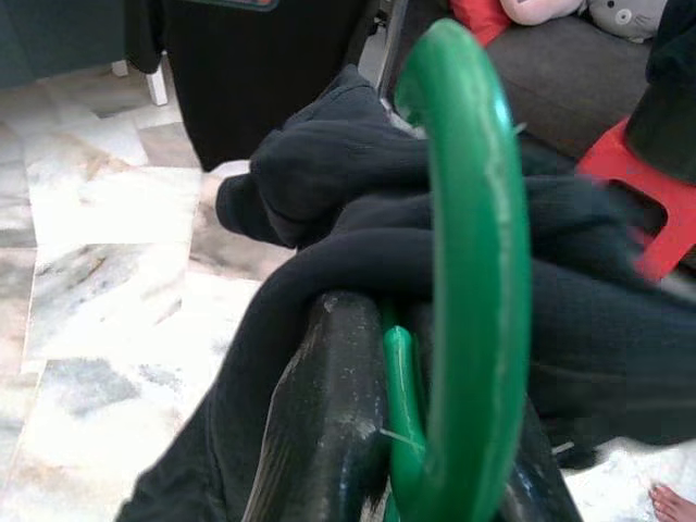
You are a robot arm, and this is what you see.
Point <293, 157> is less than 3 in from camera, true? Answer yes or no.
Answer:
No.
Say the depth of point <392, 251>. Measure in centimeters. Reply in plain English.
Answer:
Relative to the camera, point <392, 251> sits at a depth of 8.0 cm.
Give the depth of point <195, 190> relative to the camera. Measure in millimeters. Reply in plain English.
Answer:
Point <195, 190> has a depth from the camera of 1220 mm.
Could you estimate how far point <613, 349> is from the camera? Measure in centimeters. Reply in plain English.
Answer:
Point <613, 349> appears at a camera distance of 7.9 cm.
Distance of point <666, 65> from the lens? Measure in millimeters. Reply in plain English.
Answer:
The camera is separated from point <666, 65> by 802 mm.
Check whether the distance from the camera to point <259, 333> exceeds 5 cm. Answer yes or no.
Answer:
Yes.
